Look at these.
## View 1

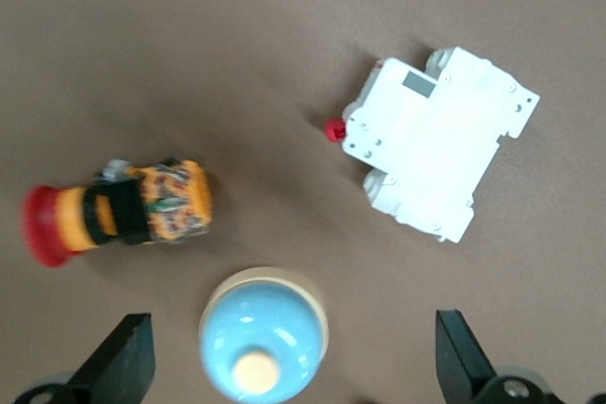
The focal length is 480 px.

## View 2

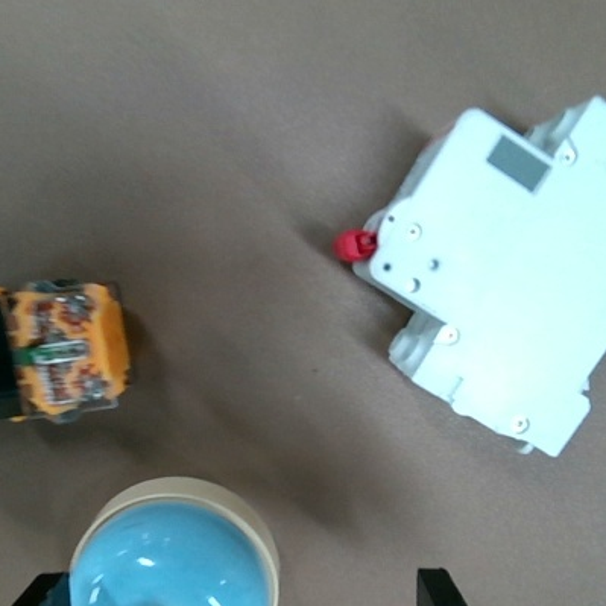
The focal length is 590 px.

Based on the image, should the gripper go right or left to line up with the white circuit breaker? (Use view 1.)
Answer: Right
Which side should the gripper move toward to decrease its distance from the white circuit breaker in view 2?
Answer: Right
